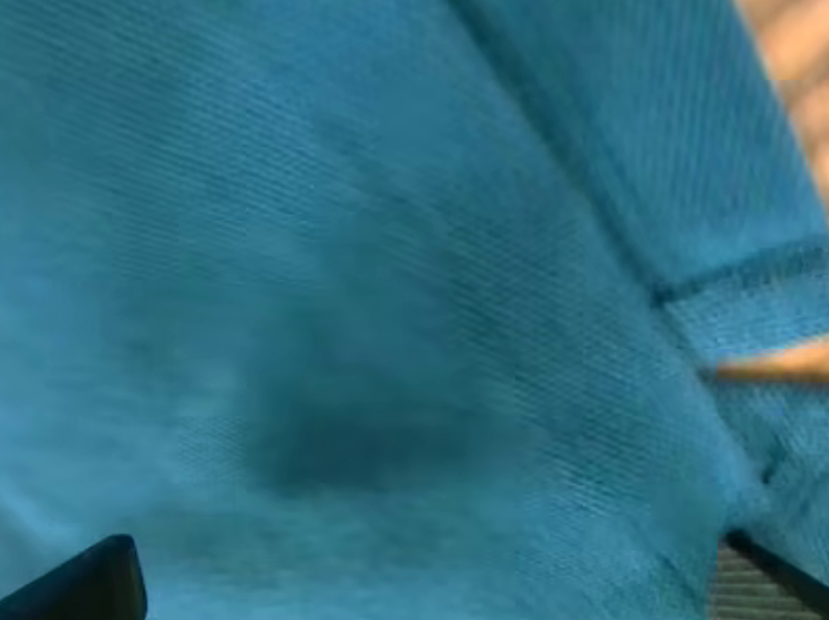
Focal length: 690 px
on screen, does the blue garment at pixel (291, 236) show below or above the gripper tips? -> Above
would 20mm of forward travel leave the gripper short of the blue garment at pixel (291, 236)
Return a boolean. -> False
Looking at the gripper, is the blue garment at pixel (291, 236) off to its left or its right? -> left
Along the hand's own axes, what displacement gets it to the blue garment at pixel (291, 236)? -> 18mm to the left, then 46mm up, then 8mm forward
